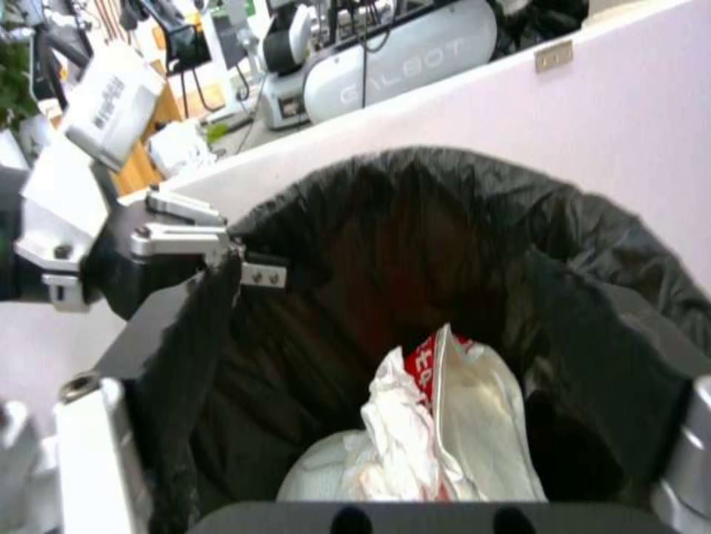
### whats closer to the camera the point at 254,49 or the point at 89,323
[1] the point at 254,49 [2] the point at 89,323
[2] the point at 89,323

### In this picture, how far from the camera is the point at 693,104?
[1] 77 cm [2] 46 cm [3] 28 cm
[2] 46 cm

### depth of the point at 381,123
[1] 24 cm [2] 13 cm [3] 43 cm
[3] 43 cm

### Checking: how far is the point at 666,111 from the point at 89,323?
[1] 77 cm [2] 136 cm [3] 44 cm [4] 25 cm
[1] 77 cm

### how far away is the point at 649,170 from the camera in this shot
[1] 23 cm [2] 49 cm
[2] 49 cm

